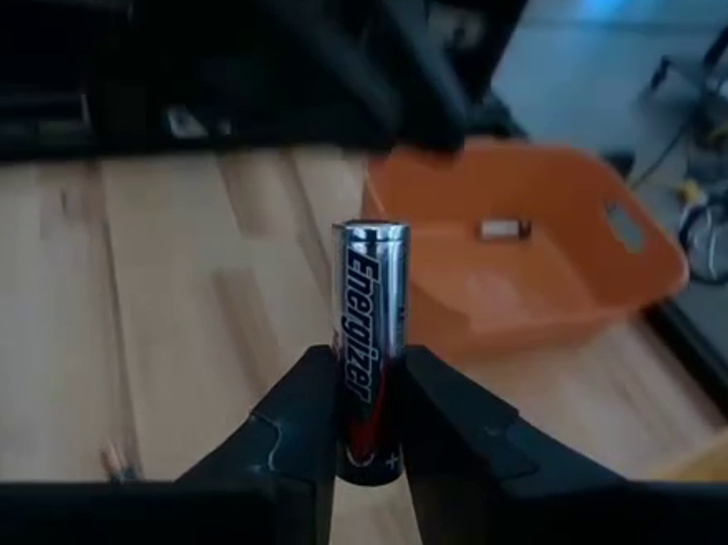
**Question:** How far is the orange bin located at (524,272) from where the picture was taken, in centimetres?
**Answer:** roughly 44.4 centimetres

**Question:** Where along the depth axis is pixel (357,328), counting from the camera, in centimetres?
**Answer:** roughly 9.3 centimetres

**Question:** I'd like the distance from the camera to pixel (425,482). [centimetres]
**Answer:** roughly 8.2 centimetres

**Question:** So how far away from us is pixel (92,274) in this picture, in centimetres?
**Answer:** roughly 33.9 centimetres

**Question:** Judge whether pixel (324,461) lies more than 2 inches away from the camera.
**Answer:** yes

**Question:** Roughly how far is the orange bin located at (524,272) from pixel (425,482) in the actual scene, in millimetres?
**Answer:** roughly 382 millimetres

